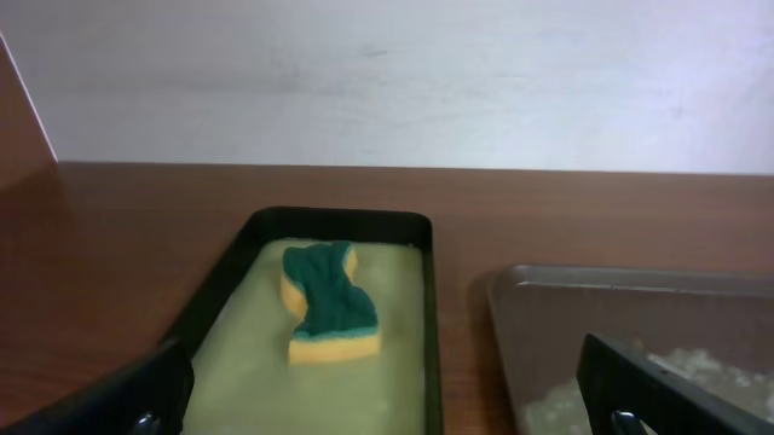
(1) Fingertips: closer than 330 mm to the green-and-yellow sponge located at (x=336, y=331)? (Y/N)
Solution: Y
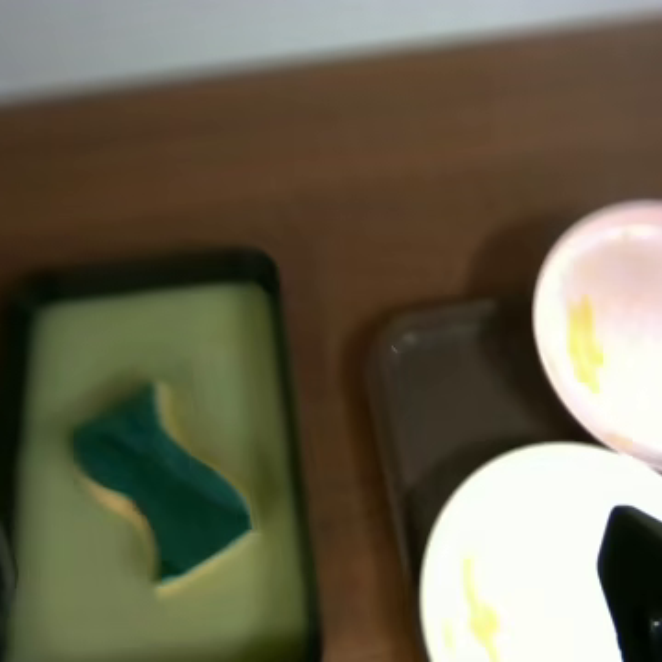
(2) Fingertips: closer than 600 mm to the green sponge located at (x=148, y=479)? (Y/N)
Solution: Y
